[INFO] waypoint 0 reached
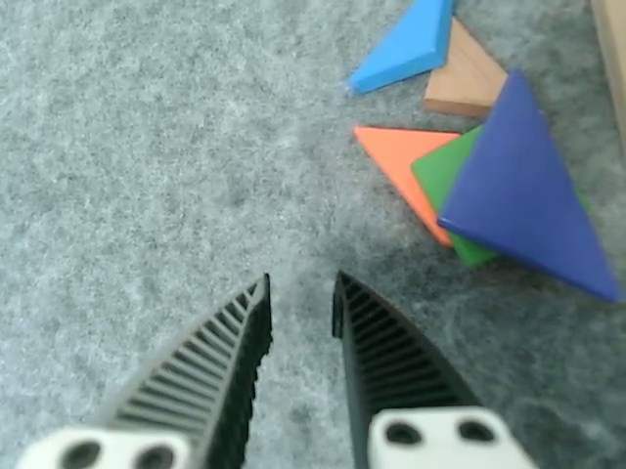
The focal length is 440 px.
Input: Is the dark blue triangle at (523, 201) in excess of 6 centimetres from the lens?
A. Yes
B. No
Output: A
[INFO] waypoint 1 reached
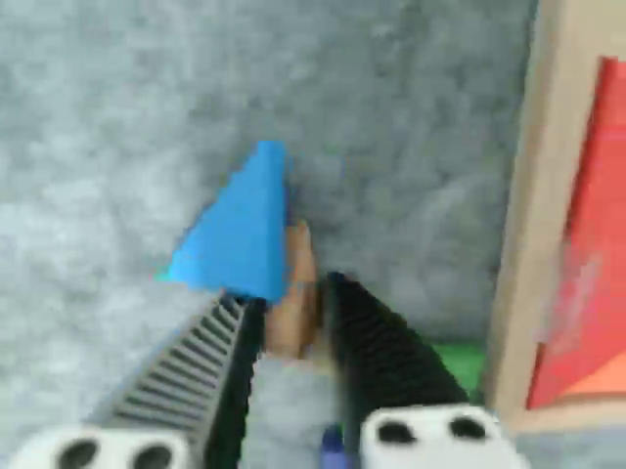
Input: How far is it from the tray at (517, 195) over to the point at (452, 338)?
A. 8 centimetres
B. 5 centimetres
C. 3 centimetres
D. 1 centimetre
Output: B
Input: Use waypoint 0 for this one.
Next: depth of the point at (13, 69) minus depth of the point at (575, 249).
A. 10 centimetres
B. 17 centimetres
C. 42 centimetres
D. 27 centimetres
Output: A
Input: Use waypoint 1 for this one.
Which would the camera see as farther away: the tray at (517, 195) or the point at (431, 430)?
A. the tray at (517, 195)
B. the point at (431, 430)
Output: A
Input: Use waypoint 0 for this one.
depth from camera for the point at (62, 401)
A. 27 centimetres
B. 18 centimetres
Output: B
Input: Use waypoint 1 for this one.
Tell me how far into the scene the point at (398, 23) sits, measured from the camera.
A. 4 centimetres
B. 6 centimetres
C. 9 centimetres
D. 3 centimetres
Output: C
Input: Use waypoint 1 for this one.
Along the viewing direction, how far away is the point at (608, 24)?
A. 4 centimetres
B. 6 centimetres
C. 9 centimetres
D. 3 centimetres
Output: C
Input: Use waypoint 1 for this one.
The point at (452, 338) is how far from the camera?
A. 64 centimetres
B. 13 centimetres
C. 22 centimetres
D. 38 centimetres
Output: B
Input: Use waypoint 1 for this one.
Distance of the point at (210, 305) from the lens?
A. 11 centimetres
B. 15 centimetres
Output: A
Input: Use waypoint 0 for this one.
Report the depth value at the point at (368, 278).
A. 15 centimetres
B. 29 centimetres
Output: A
